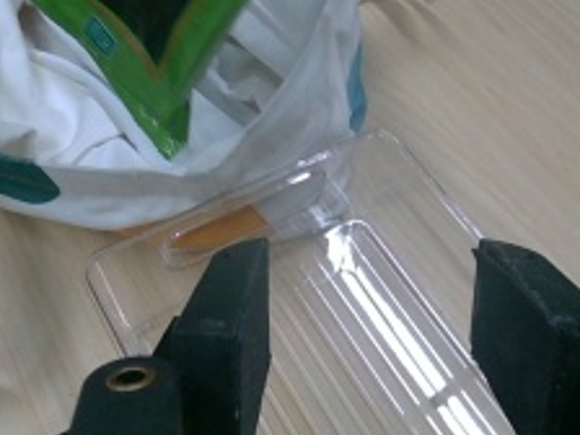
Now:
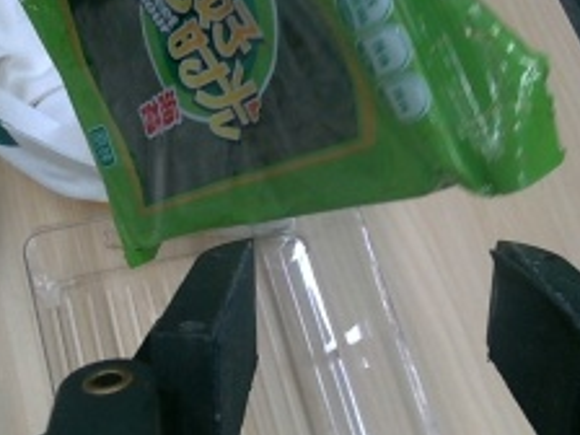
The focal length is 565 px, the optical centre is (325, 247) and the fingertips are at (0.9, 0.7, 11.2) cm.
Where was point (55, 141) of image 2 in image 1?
[89, 162]
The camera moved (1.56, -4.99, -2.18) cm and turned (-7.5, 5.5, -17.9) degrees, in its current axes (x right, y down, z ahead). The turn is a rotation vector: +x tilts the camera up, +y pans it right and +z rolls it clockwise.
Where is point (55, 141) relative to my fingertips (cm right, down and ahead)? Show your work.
In image 1: (89, 162)
Lens distortion: small
Corrected for the turn = (89, 162) rotated by (7.5, -5.5, 17.9) degrees = (66, -4)
Disparity in y = -4 − 141 = -145 px
Pixels from centre = -4 − 247 = -251 px
Depth = (focal length × move down − pixels from centre × move ahead) / disparity = (565 × (-4.99) − (-251) × (-2.18)) / (-145) = (-2819.35 − 547.18) / (-145) = -3366.53 / (-145) = 23.2 cm
Right of the camera = (x − centre x) × depth / focal length = (55 − 325) × 23.2 / 565 = -11.1 cm
Down from the camera = (y − centre y) × depth / focal length = (141 − 247) × 23.2 / 565 = -4.4 cm
From the fingertips = (right, down, depth) − fingertips = (-11.1, -4.4, 23.2) − (0.9, 0.7, 11.2) = (-12.0, -5.1, 12.0) cm
Is that point where the fingertips would close? no
